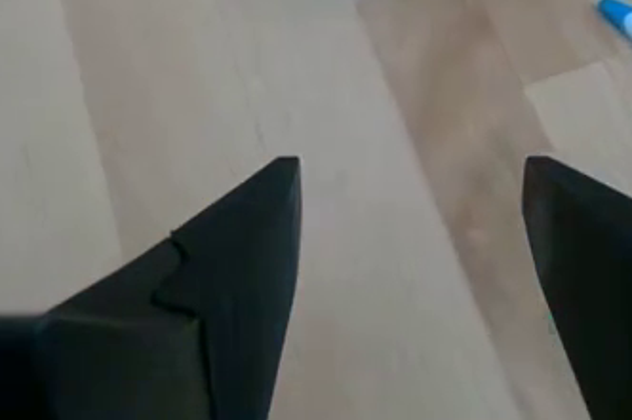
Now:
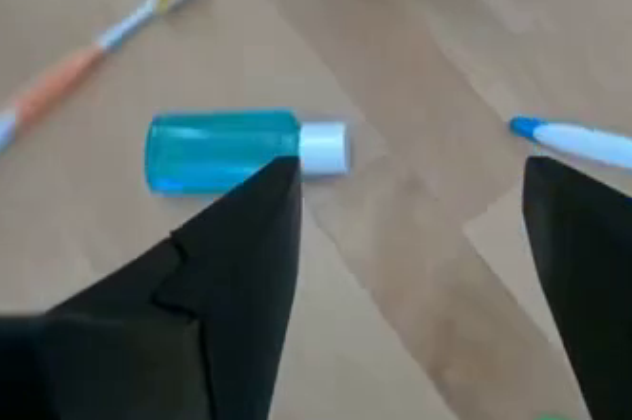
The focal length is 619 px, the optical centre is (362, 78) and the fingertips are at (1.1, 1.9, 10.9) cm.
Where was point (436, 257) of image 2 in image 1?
[488, 111]
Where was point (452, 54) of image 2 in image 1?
out of view
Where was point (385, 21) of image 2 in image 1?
out of view
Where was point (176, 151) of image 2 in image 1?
out of view
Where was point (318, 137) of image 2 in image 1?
out of view
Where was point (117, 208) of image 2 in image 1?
out of view
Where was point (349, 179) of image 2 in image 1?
out of view
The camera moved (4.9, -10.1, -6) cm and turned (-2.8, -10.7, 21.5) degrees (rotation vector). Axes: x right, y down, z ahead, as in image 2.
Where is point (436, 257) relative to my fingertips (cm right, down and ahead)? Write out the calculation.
Same point in image 1: (488, 111)
Lens distortion: small
Without the rotation = (488, 111) rotated by (2.8, 10.7, -21.5) degrees = (610, 9)
Parallax in y = 9 − 257 = -248 px
Pixels from centre = 9 − 78 = -69 px
Depth = (focal length × move down − pixels from centre × move ahead) ÷ parallax = (619 × (-10.1) − (-69) × (-6)) ÷ (-248) = (-6251.9 − 414) ÷ (-248) = -6665.9 ÷ (-248) = 26.9 cm
Right of the camera = (x − centre x) × depth ÷ focal length = (436 − 362) × 26.9 ÷ 619 = 3.2 cm
Down from the camera = (y − centre y) × depth ÷ focal length = (257 − 78) × 26.9 ÷ 619 = 7.8 cm
From the fingertips = (right, down, depth) − fingertips = (3.2, 7.8, 26.9) − (1.1, 1.9, 10.9) = (2.1, 5.9, 16.0) cm
Between the fingers? no
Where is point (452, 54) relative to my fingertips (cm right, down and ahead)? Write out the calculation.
Same point in image 1: out of view, so can't triangulate
Depth by eye ≈ 29.6 cm
Right of the camera = (x − centre x) × depth ÷ focal length = (452 − 362) × 29.6 ÷ 619 = 4.3 cm
Down from the camera = (y − centre y) × depth ÷ focal length = (54 − 78) × 29.6 ÷ 619 = -1.1 cm
From the fingertips = (right, down, depth) − fingertips = (4.3, -1.1, 29.6) − (1.1, 1.9, 10.9) = (3.2, -3.0, 18.7) cm
Between the fingers? no
